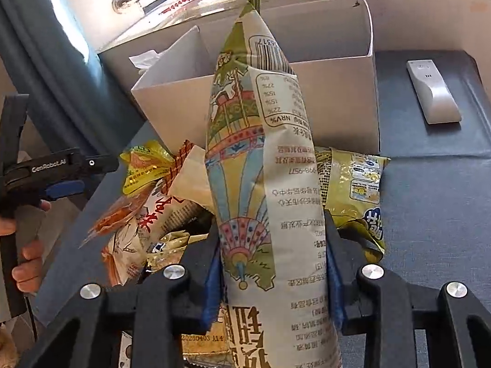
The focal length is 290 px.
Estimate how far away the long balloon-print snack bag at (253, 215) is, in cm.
10.4
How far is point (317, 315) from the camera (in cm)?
8.2
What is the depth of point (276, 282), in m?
0.084
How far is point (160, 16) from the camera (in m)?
0.713
